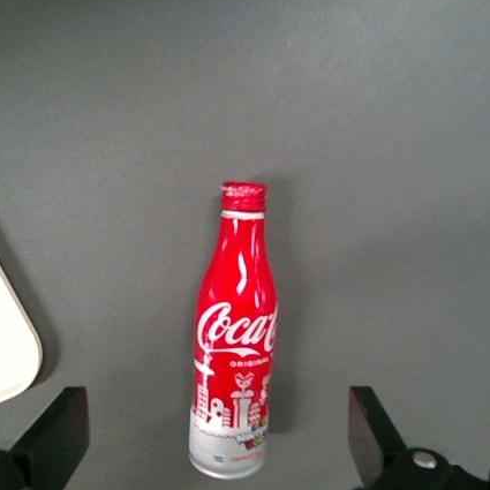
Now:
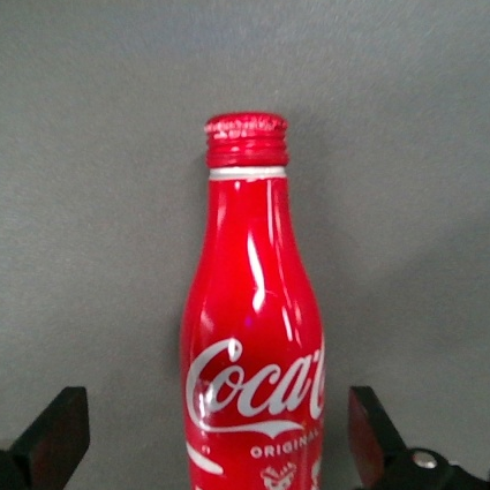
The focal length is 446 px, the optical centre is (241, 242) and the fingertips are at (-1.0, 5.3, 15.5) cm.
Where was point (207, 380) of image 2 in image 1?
[209, 324]
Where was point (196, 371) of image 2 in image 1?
[204, 319]
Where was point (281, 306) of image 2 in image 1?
[254, 290]
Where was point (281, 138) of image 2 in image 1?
[263, 197]
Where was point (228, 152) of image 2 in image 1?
[232, 203]
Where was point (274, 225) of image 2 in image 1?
[255, 246]
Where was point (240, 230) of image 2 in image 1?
[235, 247]
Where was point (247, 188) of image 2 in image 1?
[241, 223]
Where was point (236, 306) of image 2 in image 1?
[229, 287]
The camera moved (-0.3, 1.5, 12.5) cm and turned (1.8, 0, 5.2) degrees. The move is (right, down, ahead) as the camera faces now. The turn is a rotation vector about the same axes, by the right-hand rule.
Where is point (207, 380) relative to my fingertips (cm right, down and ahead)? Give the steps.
Same point in image 1: (209, 324)
Lens distortion: small
Without the rotation = (209, 324) rotated by (-1.8, 0, -5.2) degrees = (217, 341)
Parallax in y = 341 − 380 = -39 px
Pixels from centre = 341 − 242 = 99 px
Depth = (focal length × move down − pixels from centre × move ahead) / parallax = (446 × 1.5 − 99 × 12.5) / (-39) = (669 − 1237.5) / (-39) = -568.5 / (-39) = 14.6 cm
Right of the camera = (x − centre x) × depth / focal length = (207 − 241) × 14.6 / 446 = -1.1 cm
Down from the camera = (y − centre y) × depth / focal length = (380 − 242) × 14.6 / 446 = 4.5 cm
Offset = (right, down, depth) − fingertips = (-1.1, 4.5, 14.6) − (-1.0, 5.3, 15.5) = (-0.1, -0.8, -0.9) cm
Is that point where the fingertips would close? yes
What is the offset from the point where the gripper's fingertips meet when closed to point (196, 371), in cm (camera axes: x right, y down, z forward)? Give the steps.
Same point in image 1: (204, 319)
Lens distortion: small
Without the rotation = (204, 319) rotated by (-1.8, 0, -5.2) degrees = (212, 337)
Parallax in y = 337 − 371 = -34 px
Pixels from centre = 337 − 242 = 95 px
Depth = (focal length × move down − pixels from centre × move ahead) / parallax = (446 × 1.5 − 95 × 12.5) / (-34) = (669 − 1187.5) / (-34) = -518.5 / (-34) = 15.2 cm
Right of the camera = (x − centre x) × depth / focal length = (196 − 241) × 15.2 / 446 = -1.5 cm
Down from the camera = (y − centre y) × depth / focal length = (371 − 242) × 15.2 / 446 = 4.4 cm
Offset = (right, down, depth) − fingertips = (-1.5, 4.4, 15.2) − (-1.0, 5.3, 15.5) = (-0.5, -0.9, -0.3) cm
Is that point where the fingertips would close? yes
